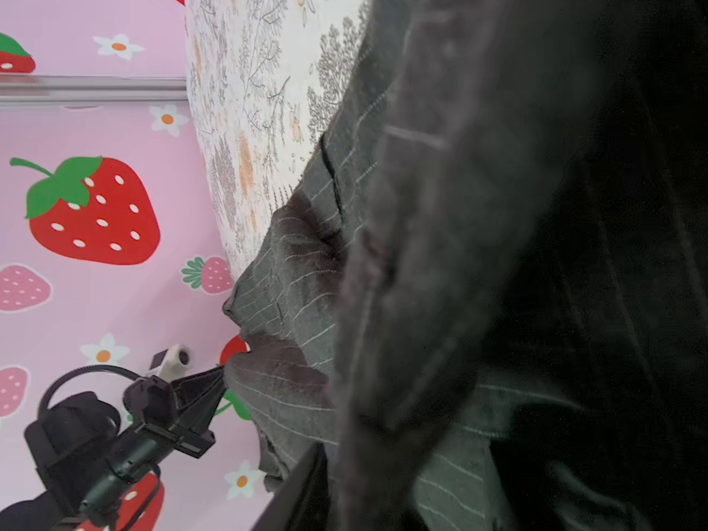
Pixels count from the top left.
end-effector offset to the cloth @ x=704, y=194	43 mm to the right; 71 mm up; 11 mm back
